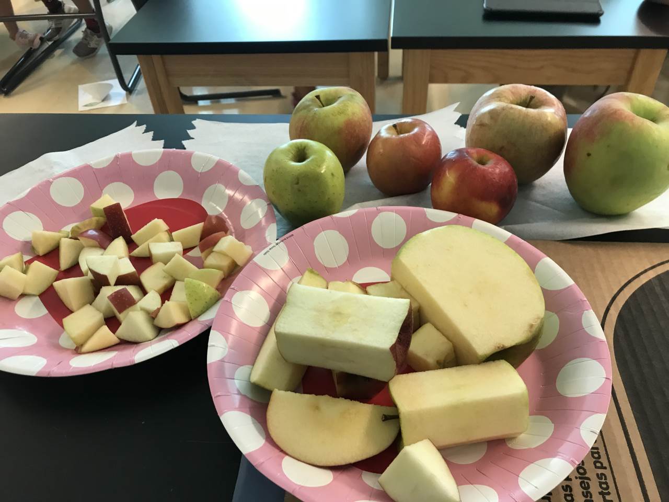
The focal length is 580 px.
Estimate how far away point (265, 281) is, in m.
0.381
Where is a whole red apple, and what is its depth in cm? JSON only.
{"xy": [474, 184], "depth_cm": 43.0}
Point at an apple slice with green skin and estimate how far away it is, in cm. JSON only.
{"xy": [329, 428], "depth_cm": 31.1}
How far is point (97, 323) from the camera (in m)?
0.392
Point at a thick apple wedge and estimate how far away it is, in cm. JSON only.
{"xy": [473, 293], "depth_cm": 34.5}
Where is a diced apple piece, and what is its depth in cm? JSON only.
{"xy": [461, 403], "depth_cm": 30.5}
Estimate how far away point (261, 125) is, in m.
0.602
